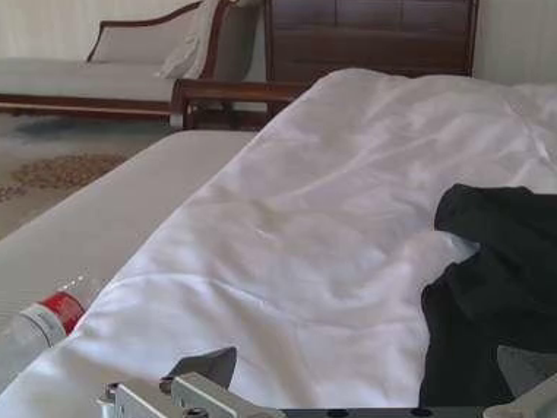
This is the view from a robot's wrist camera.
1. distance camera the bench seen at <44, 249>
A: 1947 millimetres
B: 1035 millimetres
B
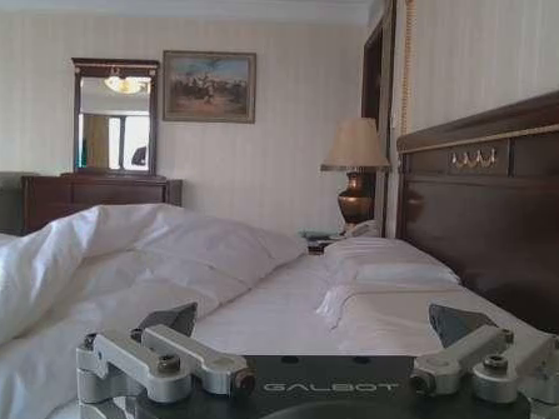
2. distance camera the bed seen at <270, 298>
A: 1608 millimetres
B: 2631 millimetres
A
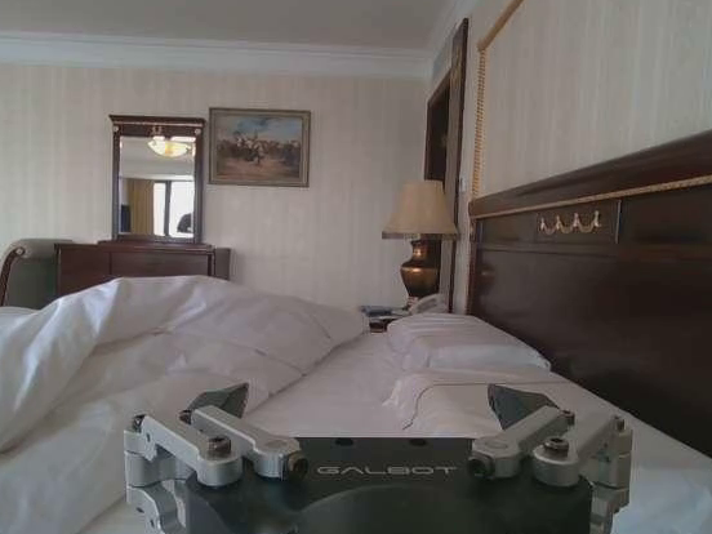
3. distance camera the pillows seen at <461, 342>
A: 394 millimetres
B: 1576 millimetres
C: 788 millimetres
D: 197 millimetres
B
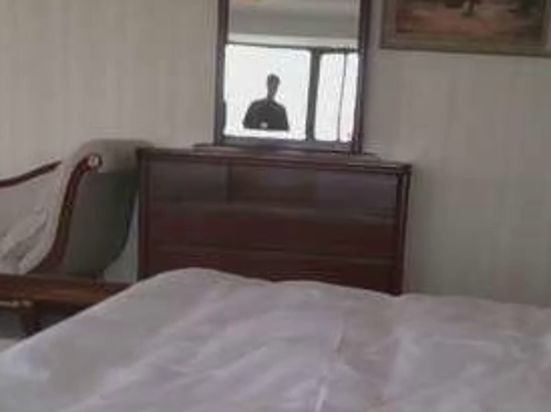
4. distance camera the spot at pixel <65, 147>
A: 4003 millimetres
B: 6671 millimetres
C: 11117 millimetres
A
